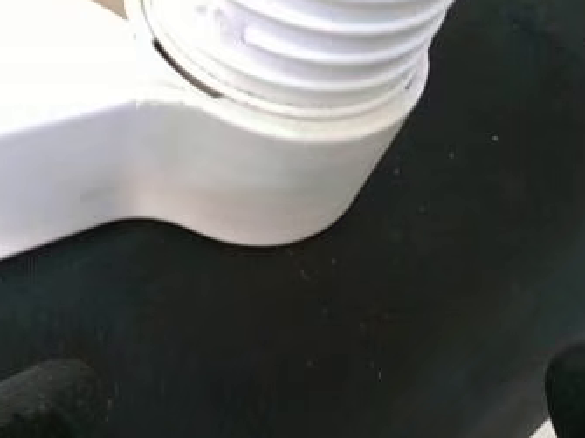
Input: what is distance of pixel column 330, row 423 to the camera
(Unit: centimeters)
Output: Close to 16.8 centimeters.
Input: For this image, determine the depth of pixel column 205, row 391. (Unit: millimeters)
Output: Around 160 millimeters.
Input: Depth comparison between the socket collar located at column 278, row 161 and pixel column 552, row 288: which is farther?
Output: Pixel column 552, row 288, I'd say.
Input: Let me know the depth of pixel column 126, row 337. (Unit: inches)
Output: That's 6.3 inches.
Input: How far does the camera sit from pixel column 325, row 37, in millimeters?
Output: 130 millimeters from the camera.
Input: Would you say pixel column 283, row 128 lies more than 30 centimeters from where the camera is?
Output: no
